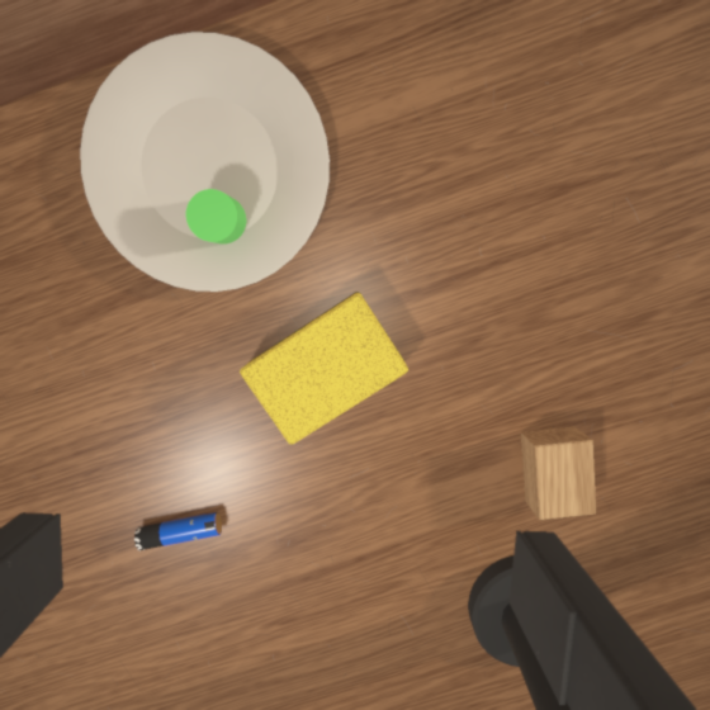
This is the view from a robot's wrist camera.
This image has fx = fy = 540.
**Depth to the block seen at x=558, y=473, please. [centimetres]**
about 39.7 centimetres

**Roughly how much farther back than the cylinder seen at x=216, y=217 is the battery seen at x=178, y=531, in centimetres?**
about 5.6 centimetres

**Quick one: depth of the sponge seen at x=323, y=368, in centimetres?**
about 38.3 centimetres

**Looking at this photo, is point x=154, y=682 or point x=316, y=94 farther from where the picture was taken?**
point x=154, y=682

